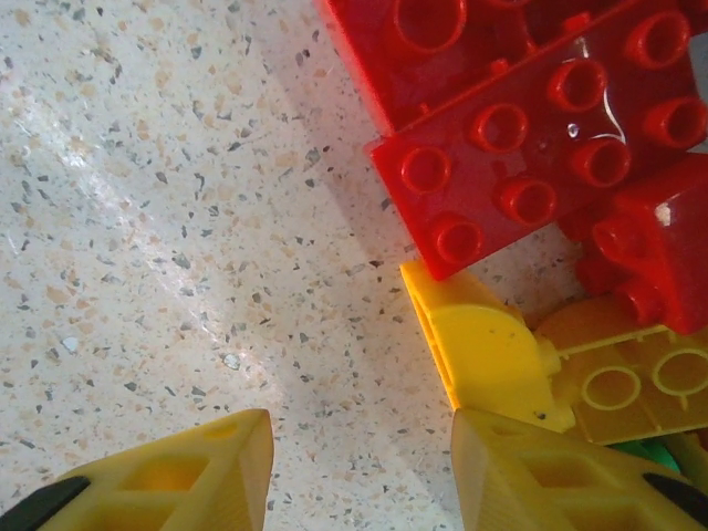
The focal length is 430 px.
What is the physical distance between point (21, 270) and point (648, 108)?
144 mm

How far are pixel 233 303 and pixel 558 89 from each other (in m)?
0.087

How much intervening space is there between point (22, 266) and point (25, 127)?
0.109ft

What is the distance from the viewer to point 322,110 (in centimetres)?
9.9

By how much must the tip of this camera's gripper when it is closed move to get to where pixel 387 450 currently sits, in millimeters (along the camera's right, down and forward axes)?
(8, 20, 38)

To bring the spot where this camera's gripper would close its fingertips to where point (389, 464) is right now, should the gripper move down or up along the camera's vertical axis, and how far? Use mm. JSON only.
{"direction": "down", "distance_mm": 25}

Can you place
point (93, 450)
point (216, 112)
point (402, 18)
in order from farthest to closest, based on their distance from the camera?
point (93, 450)
point (216, 112)
point (402, 18)

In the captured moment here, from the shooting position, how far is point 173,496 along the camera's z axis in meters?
0.058

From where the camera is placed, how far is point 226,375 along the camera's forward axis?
0.119 meters

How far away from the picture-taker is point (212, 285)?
0.362 feet

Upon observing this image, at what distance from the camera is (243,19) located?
9.2 centimetres

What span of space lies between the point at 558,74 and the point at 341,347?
3.18 inches

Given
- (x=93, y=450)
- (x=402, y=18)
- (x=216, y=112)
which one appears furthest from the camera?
(x=93, y=450)

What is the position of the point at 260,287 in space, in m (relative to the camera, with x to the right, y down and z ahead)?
(-0.024, 0.004, 0.111)

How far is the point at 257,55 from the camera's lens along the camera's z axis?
0.309 feet

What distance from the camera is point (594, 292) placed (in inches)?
4.27

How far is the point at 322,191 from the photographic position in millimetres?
105

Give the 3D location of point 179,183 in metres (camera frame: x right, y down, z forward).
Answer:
(-0.041, -0.020, 0.102)

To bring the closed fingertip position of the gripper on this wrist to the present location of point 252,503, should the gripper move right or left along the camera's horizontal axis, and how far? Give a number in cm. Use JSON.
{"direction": "left", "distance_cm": 2.0}

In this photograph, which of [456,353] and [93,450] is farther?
[93,450]

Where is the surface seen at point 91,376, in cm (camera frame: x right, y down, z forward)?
(-7.1, 2.9, 11.6)

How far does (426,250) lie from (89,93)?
0.081 meters

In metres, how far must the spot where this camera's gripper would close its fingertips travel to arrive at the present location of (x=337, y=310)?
0.033

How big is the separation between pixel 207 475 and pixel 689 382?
0.109 m

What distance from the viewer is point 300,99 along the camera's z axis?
9.8 centimetres

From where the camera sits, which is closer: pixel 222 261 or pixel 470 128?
pixel 470 128
